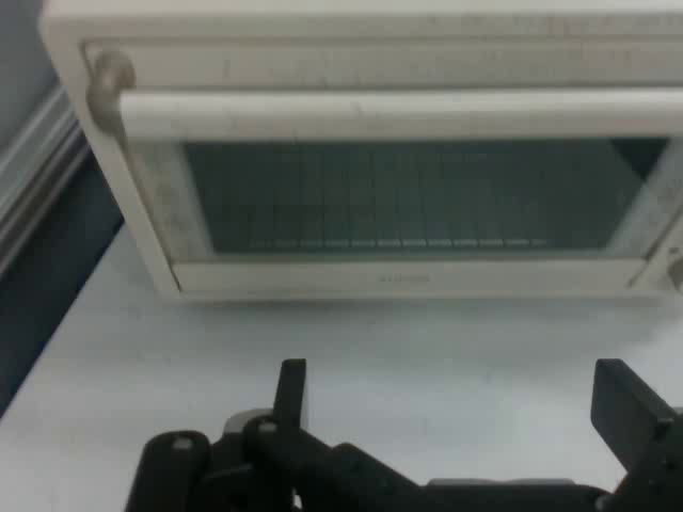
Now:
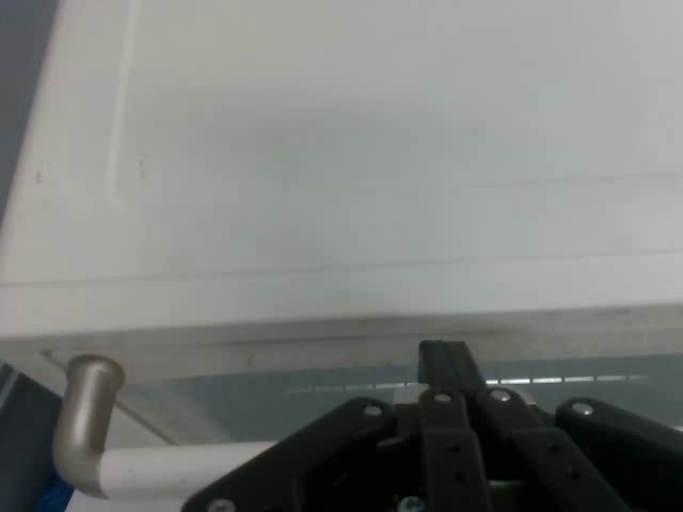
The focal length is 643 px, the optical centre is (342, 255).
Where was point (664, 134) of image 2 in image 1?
out of view
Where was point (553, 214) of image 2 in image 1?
out of view
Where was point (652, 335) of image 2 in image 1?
[515, 51]
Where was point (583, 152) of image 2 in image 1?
out of view
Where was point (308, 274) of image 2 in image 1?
out of view
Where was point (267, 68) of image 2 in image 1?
out of view
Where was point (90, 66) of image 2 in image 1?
out of view
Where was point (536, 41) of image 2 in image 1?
out of view
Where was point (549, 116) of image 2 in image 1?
out of view
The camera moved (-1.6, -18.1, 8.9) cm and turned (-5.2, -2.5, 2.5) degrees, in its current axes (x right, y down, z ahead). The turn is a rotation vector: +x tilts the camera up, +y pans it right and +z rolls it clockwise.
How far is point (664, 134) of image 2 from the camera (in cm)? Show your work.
Match in image 1: out of view, so can't triangulate
Depth ≈ 26.6 cm
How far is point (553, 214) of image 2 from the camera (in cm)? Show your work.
Match in image 1: out of view, so can't triangulate
Depth ≈ 25.5 cm
